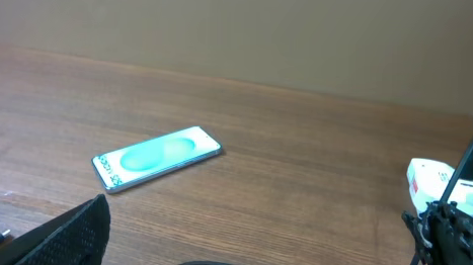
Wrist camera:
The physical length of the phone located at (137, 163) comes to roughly 14.0 cm.
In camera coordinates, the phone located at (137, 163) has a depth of 38.6 cm.
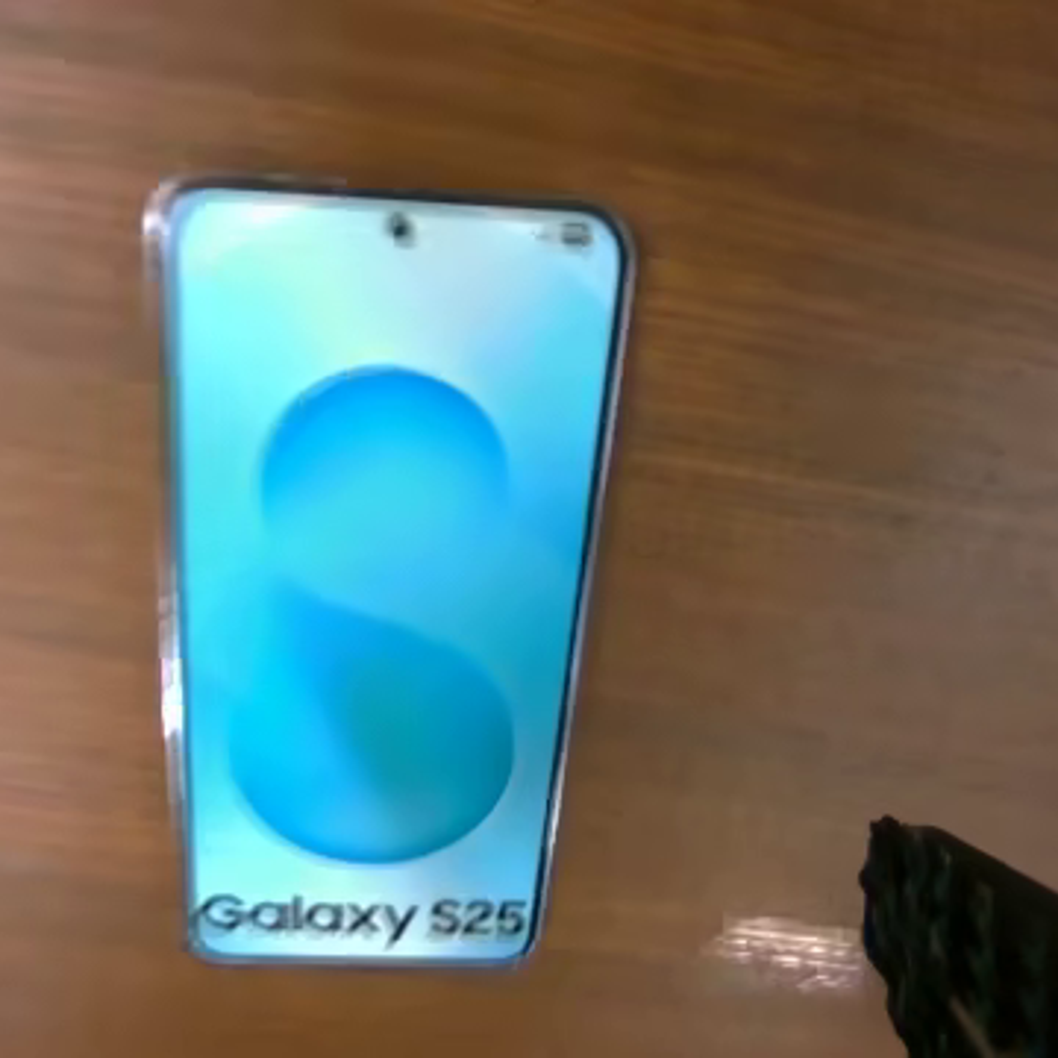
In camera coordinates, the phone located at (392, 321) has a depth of 14.9 cm.
